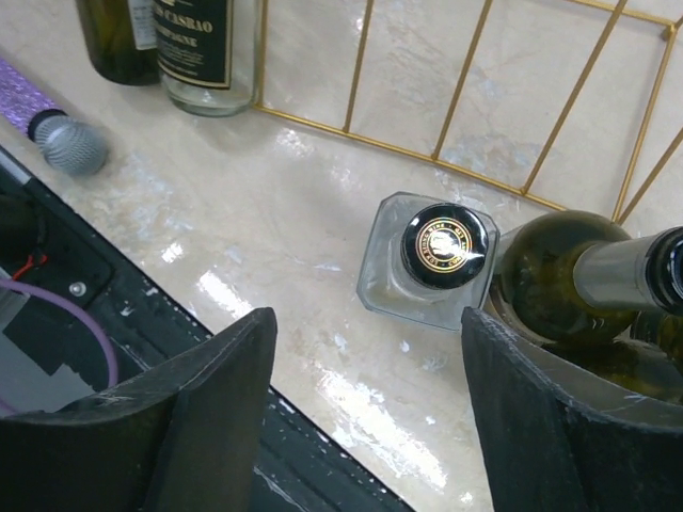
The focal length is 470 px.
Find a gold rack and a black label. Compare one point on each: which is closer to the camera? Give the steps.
Gold rack: at (390, 146), depth ~ 43.2 cm
Black label: at (191, 20), depth ~ 33.9 cm
Depths: 33.9 < 43.2
Answer: black label
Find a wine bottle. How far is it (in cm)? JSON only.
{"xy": [581, 276], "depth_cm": 19.8}
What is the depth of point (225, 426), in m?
0.094
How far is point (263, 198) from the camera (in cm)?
44.2
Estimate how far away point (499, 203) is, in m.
0.430
